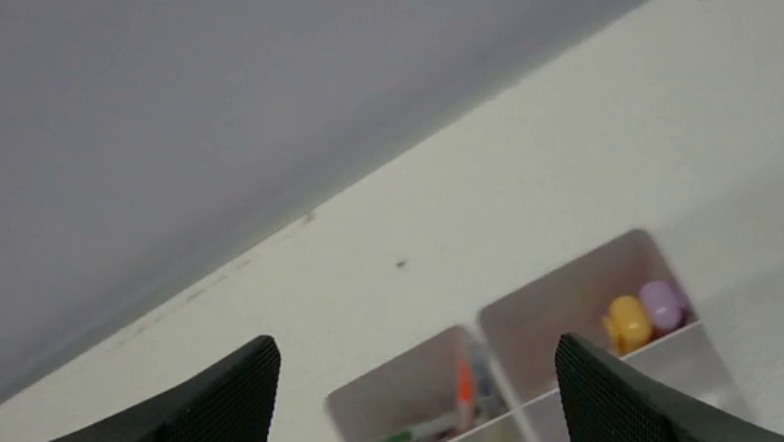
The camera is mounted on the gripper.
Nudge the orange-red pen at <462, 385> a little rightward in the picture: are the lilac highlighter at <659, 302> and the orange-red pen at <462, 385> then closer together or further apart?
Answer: closer together
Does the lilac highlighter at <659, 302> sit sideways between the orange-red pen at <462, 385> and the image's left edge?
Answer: no
